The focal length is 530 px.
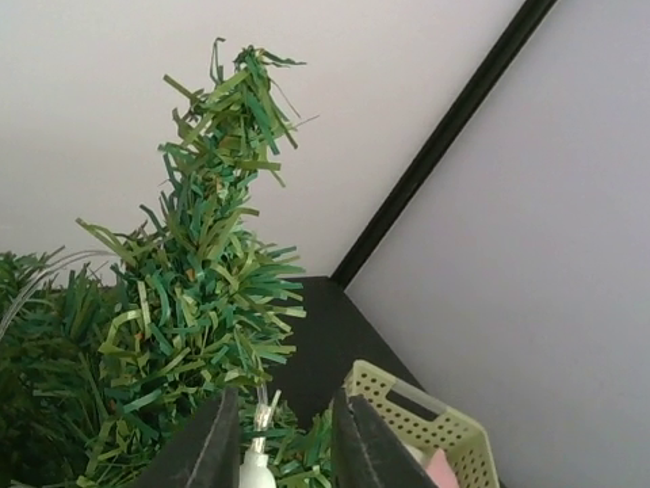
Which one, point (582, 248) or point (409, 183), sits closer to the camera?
point (582, 248)

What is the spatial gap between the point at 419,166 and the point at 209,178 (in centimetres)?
83.6

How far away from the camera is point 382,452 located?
0.229 feet

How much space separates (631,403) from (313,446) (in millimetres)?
725

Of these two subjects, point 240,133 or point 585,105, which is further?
point 585,105

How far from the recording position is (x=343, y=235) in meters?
0.984

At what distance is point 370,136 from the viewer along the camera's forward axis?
825 mm

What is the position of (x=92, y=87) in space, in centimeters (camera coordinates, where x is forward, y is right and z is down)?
(49.7, -22.7, -15.3)

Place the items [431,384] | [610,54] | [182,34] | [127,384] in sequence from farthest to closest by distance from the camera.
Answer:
[431,384] > [610,54] > [182,34] > [127,384]

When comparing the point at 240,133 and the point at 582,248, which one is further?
the point at 582,248

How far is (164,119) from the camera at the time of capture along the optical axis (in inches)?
22.68

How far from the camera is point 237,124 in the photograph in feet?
0.480

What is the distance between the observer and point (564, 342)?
0.810 metres

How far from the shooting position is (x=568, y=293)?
2.649 feet

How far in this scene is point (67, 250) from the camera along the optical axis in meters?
0.618

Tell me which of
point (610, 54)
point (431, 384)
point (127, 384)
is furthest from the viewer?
point (431, 384)

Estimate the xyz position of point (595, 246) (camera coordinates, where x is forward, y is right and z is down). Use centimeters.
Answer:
(78.7, 38.5, 0.3)

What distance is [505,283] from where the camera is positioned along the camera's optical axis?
0.869m

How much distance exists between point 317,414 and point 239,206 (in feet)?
2.003

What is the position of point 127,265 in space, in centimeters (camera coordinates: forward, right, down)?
(15.2, -5.8, 0.6)

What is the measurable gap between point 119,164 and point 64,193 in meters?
0.068

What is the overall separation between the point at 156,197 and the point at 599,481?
0.723 meters

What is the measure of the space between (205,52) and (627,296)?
2.104 feet
